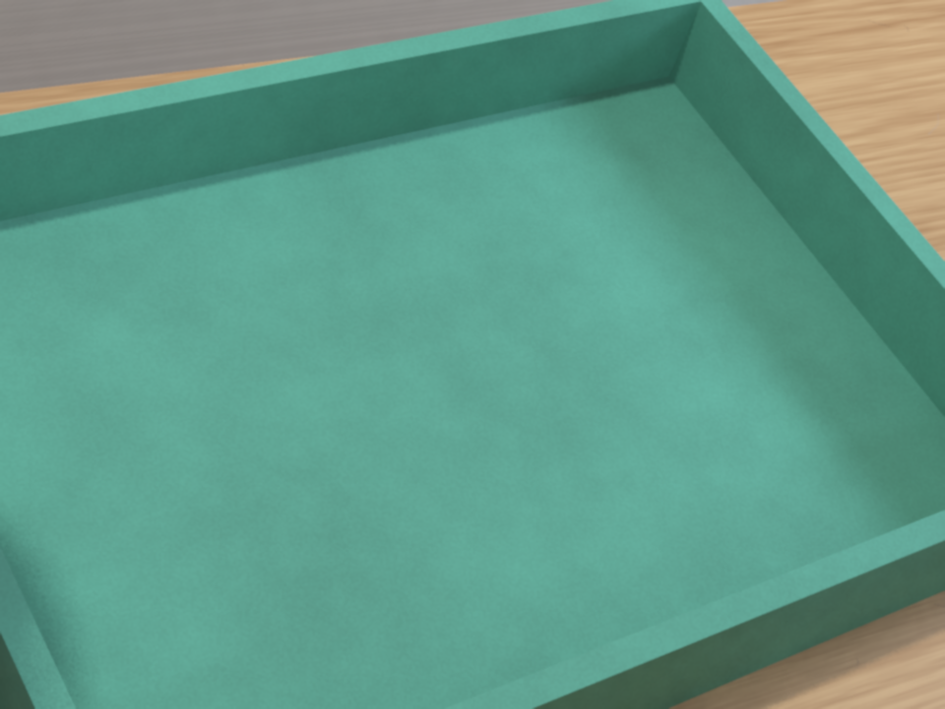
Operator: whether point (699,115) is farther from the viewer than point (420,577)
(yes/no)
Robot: Yes
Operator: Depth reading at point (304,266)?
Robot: It's roughly 460 mm from the lens.
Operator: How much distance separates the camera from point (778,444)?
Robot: The camera is 460 mm from point (778,444).
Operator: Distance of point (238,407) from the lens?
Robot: Roughly 426 mm.
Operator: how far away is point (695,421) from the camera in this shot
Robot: Its depth is about 458 mm.
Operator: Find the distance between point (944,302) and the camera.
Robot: About 471 mm from the camera.
